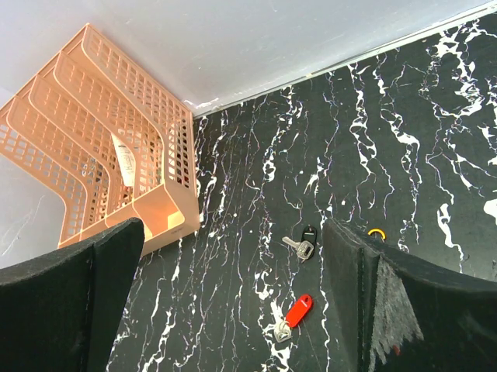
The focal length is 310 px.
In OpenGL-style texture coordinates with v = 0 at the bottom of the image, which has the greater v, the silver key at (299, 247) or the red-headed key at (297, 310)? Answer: the silver key
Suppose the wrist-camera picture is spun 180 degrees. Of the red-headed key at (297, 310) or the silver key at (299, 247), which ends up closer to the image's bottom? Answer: the silver key
